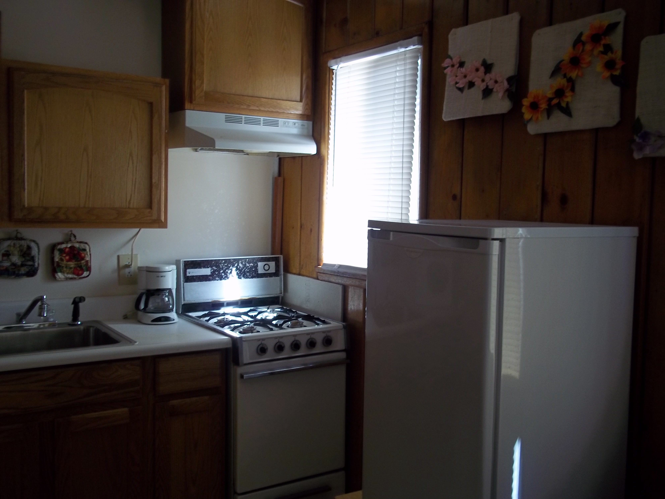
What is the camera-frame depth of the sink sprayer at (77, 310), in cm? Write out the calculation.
Edges: (79, 296), (73, 325)
Physical size parallel to the image plane ≈ 12.3 cm
Size in the image = sqrt((79 - 73)^2 + (325 - 296)^2) = 30 px
Focal length ≈ 690 px
Distance from the camera = focal length * physical size / size in the image = 690 * 12.3 / 30 = 282.9 cm
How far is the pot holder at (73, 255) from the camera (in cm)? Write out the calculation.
Edges: (71, 230), (71, 279)
Physical size parallel to the image plane ≈ 20.4 cm
Size in the image = 279 - 230 = 49 px
Distance from the camera = focal length * physical size / size in the image = 690 * 20.4 / 49 = 287.3 cm
